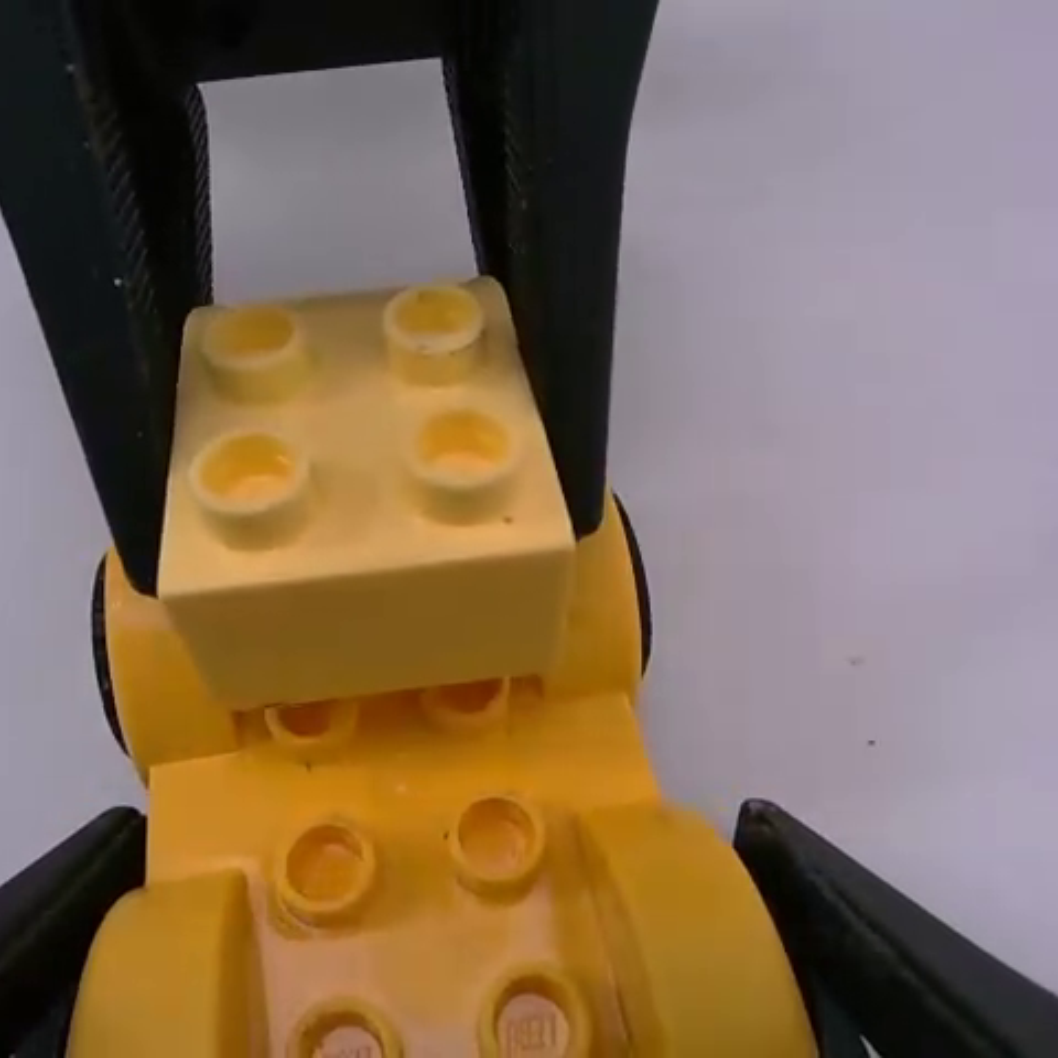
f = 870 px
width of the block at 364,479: 3.2 cm
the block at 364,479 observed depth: 7.3 cm
